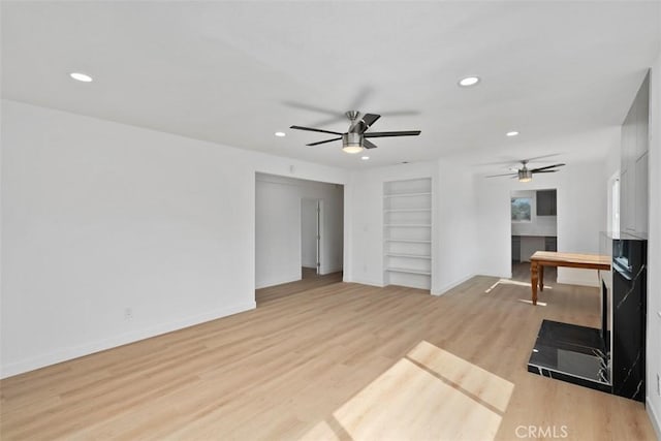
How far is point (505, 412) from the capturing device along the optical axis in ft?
7.63

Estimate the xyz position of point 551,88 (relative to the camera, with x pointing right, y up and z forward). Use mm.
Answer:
(1904, 1141, 2689)

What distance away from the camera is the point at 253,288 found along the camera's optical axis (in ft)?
16.7

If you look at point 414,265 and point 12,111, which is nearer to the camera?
point 12,111

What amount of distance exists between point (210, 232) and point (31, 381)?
2346mm

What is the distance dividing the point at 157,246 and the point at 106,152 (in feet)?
4.05

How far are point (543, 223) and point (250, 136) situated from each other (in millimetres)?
9442

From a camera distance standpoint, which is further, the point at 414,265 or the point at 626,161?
the point at 414,265

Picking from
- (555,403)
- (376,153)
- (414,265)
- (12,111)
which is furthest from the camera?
(414,265)

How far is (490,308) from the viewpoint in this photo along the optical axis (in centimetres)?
508

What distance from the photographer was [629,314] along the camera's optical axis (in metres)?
2.57

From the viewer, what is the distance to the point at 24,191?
3.02 meters

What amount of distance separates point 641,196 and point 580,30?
164 cm

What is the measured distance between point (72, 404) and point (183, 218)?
7.55 feet

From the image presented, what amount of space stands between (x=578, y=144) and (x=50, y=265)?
22.8ft

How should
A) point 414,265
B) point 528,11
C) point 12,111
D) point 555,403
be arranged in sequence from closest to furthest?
point 528,11, point 555,403, point 12,111, point 414,265

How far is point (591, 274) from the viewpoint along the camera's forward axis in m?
6.45

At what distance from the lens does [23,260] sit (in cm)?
302

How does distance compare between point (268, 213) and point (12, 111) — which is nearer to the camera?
point (12, 111)

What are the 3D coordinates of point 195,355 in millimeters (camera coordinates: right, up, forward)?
(-1448, -1453, 3346)

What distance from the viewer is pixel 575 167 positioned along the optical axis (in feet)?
21.8

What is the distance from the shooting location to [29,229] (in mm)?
3053

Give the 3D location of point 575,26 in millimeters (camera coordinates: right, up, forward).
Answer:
(1445, 1144, 1835)
